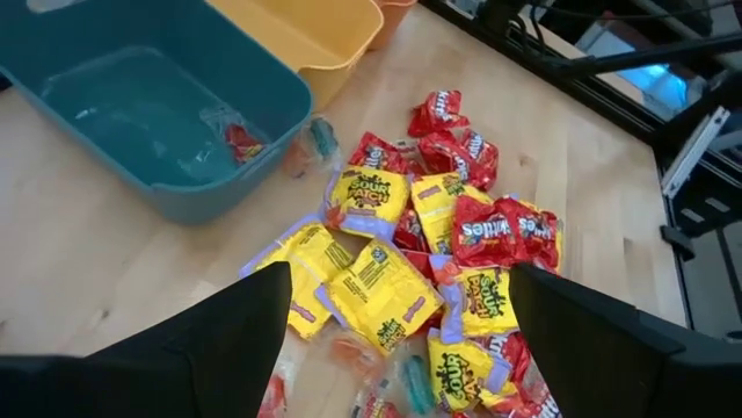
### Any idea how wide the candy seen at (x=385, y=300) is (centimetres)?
7 centimetres

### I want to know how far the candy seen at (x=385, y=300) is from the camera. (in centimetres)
30 centimetres

